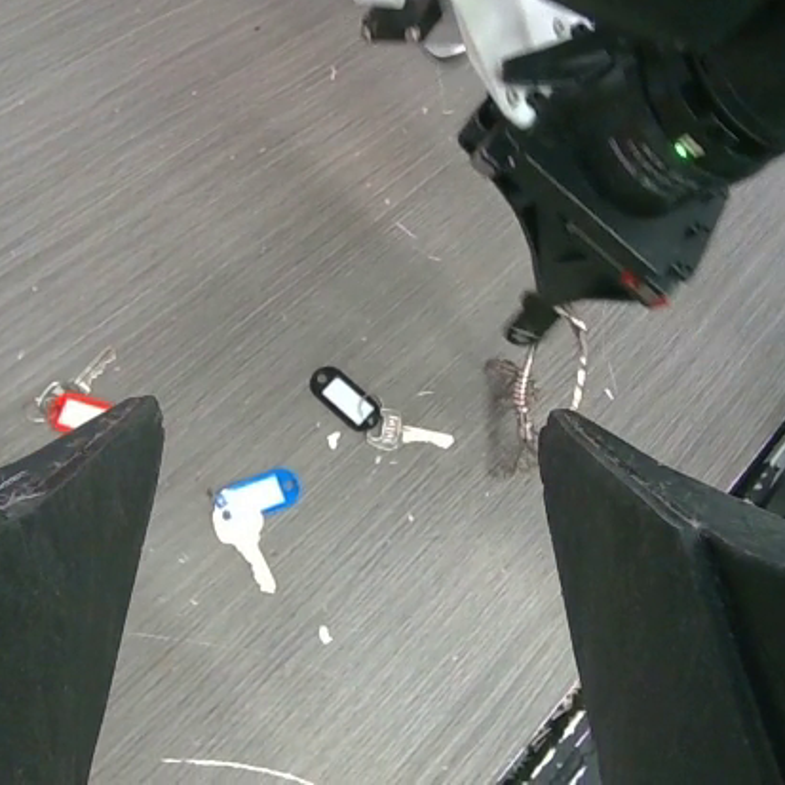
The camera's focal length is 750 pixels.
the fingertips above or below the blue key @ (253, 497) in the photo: above
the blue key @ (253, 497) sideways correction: 57 mm left
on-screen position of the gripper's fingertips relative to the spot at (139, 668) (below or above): above
